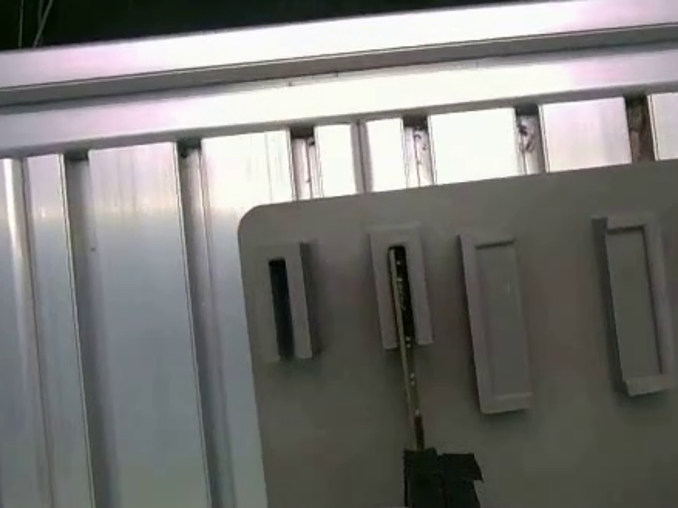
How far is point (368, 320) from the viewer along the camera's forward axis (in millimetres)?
206

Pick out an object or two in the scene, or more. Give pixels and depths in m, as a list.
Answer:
- grey tray (555, 465): 0.201 m

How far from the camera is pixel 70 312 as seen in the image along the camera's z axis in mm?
222

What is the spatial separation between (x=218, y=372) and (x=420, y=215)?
0.089m

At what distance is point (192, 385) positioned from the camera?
0.717ft

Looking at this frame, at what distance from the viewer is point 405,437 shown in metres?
0.204

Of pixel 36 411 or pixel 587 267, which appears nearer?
pixel 587 267

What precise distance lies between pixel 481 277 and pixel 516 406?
43 mm

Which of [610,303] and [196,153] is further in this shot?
[196,153]

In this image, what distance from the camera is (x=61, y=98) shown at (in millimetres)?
223

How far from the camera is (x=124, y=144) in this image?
0.223 m

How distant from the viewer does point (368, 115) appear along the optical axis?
216 millimetres

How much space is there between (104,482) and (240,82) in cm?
14.7

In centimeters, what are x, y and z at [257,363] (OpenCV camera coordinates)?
(-2.7, 3.7, 21.1)

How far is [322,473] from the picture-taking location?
0.207m

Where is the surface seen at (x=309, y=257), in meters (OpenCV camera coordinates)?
(-0.009, 0.001, 0.204)

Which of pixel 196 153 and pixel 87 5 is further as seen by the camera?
pixel 87 5

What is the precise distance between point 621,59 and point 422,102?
0.242 ft
